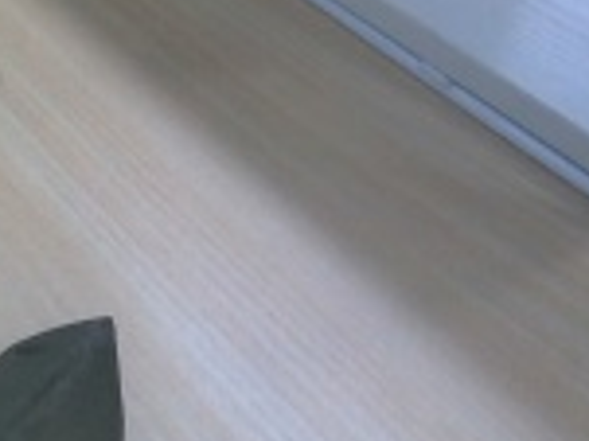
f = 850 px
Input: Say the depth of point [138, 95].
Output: It's roughly 21.3 centimeters from the lens.
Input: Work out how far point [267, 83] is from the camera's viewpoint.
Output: Maybe 21.3 centimeters.
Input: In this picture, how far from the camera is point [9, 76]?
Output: It's about 22.1 centimeters away.
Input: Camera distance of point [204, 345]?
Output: I'd estimate 16.2 centimeters.
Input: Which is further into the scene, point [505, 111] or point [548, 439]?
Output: point [505, 111]
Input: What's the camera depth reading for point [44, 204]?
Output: 19.0 centimeters or so.
